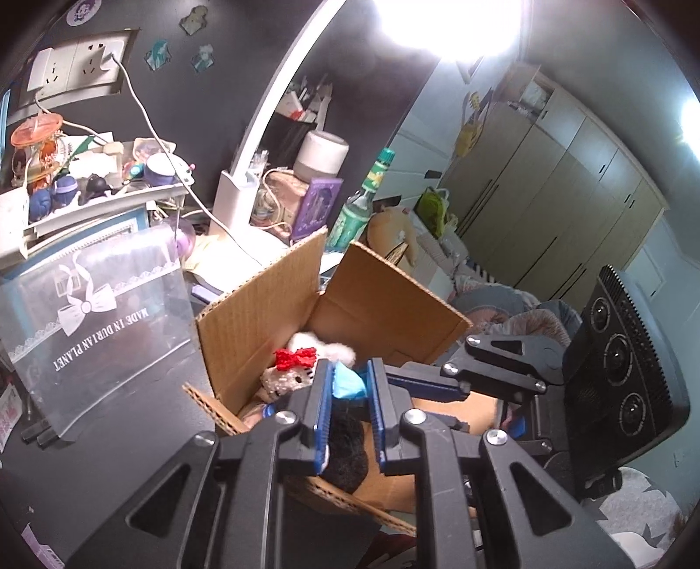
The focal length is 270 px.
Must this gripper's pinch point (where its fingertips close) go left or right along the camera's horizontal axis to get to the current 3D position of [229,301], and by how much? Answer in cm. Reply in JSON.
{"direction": "left", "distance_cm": 6.6}

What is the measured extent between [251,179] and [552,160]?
2692 millimetres

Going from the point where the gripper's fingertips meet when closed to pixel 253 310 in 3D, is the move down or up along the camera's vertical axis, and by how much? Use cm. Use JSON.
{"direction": "up", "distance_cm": 2.6}

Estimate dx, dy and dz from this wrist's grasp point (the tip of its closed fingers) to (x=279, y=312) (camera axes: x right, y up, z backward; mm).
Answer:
(-54, 22, -74)

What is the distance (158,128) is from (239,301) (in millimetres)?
378

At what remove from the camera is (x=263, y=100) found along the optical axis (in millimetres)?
258

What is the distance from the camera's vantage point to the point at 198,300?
32.5cm

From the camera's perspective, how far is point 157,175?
0.659 feet

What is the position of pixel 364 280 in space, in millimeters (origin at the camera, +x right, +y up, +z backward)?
(14, 14, -242)

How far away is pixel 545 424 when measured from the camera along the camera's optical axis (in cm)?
10.6

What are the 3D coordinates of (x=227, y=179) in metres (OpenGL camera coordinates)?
(-0.172, 0.165, -0.326)

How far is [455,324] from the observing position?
0.222 metres

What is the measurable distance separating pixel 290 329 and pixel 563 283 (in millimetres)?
2865

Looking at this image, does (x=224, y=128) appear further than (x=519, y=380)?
Yes

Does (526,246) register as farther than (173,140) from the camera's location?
Yes

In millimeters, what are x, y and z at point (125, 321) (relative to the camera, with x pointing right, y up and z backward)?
(-224, -25, -198)

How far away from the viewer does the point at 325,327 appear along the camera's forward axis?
0.936 feet

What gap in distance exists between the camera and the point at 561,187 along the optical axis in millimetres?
1771

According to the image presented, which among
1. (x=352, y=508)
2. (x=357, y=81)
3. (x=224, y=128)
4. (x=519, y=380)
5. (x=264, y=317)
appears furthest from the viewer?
(x=357, y=81)

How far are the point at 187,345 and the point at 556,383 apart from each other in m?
0.347

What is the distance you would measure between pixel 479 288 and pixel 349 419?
3.791 feet

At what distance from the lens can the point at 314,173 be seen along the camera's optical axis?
1.543 feet

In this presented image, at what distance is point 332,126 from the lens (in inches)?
19.53

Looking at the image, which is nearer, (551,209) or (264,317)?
(264,317)

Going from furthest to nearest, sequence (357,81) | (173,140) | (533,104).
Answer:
(533,104), (357,81), (173,140)

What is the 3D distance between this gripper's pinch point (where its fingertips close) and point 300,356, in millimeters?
110

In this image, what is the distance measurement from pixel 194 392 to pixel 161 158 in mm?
259
